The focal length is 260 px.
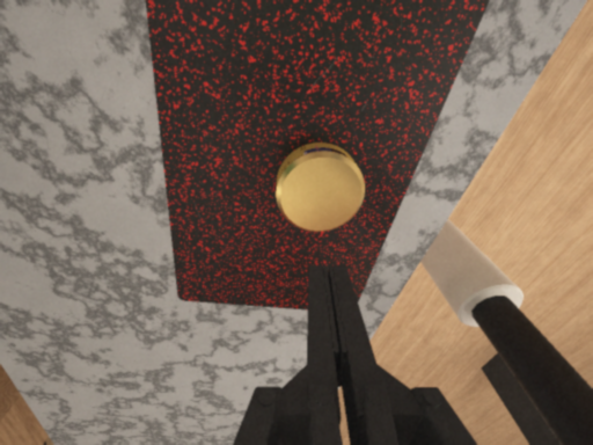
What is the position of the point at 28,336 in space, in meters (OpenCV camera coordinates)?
(-0.403, 0.172, 0.390)

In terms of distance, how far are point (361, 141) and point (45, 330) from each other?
51.4 centimetres

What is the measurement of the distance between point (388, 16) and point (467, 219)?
1.298 meters

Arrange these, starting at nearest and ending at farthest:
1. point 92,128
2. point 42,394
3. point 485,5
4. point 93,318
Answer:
1. point 485,5
2. point 92,128
3. point 93,318
4. point 42,394

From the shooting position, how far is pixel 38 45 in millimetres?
202

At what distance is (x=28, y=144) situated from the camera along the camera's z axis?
0.241 metres

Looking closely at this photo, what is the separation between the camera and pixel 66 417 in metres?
0.534

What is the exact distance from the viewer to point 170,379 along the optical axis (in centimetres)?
47.3

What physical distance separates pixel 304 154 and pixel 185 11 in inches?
5.42

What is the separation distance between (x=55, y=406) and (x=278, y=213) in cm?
62.0

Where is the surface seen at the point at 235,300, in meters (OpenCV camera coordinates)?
(-0.086, 0.111, 0.367)

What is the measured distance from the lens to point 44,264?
1.043ft

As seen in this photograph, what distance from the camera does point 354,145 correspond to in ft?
0.837

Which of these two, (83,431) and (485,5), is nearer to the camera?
(485,5)

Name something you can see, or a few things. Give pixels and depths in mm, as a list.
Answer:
- can (319, 187): 239 mm

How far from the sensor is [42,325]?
37.7 cm

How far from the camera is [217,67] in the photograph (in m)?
0.215

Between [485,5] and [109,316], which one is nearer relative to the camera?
[485,5]
